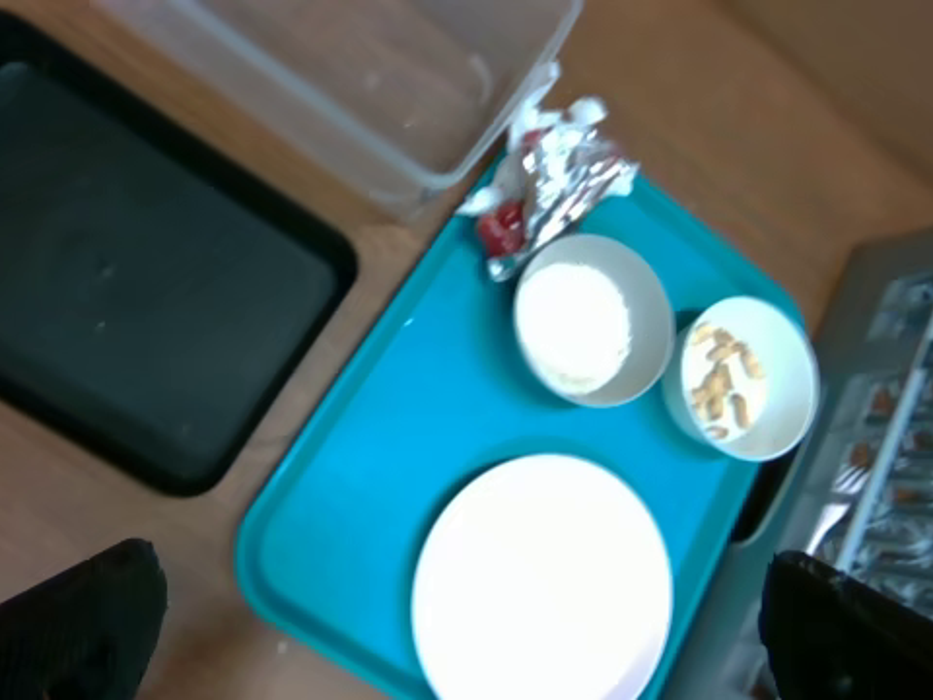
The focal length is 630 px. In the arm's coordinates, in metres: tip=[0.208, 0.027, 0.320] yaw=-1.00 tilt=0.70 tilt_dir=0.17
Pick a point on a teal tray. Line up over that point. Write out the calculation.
Teal tray: at (434, 409)
Spot straight below the gripper: (301, 490)
Gap right in the image ≈ 0.086 m
Gap up in the image ≈ 0.055 m
Image right, in the arm's axes = (cos(yaw), sin(yaw)) = (cos(-1.00), sin(-1.00)) = (0.540, -0.841)
Image up, in the arm's axes = (-sin(yaw), cos(yaw)) = (0.841, 0.540)
Move = gap right · image right + gap up · image up = 0.086 · (0.540, -0.841) + 0.055 · (0.841, 0.540) = (0.093, -0.043) m
Target = tip + move = (0.208, 0.027) + (0.093, -0.043) = (0.301, -0.016) m
Distance to move = √(0.093² + (-0.043)²) = 0.102 m
Already lined up (within 0.02 m)? 0.102 ≥ 0.02, so no
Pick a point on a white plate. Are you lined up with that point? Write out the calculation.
White plate: at (543, 594)
Spot straight below the gripper: (301, 490)
Gap right in the image ≈ 0.163 m
Gap up in the image ≈ -0.069 m
Image right, in the arm's axes = (cos(yaw), sin(yaw)) = (cos(-1.00), sin(-1.00)) = (0.540, -0.841)
Image up, in the arm's axes = (-sin(yaw), cos(yaw)) = (0.841, 0.540)
Move = gap right · image right + gap up · image up = 0.163 · (0.540, -0.841) + (-0.069) · (0.841, 0.540) = (0.030, -0.174) m
Target = tip + move = (0.208, 0.027) + (0.030, -0.174) = (0.238, -0.147) m
Distance to move = √(0.030² + (-0.174)²) = 0.177 m
Lined up (within 0.02 m)? 0.177 ≥ 0.02, so no
